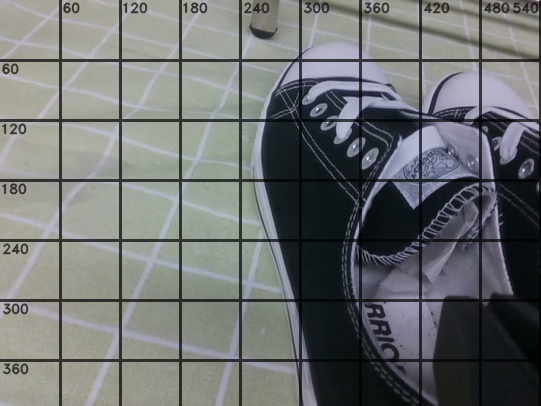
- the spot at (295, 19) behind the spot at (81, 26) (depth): 7.0 cm.
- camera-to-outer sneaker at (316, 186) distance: 24.6 cm.
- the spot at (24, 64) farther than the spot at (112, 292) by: 12.5 cm.
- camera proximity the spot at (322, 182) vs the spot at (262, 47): The spot at (322, 182).
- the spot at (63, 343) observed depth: 21.9 cm.
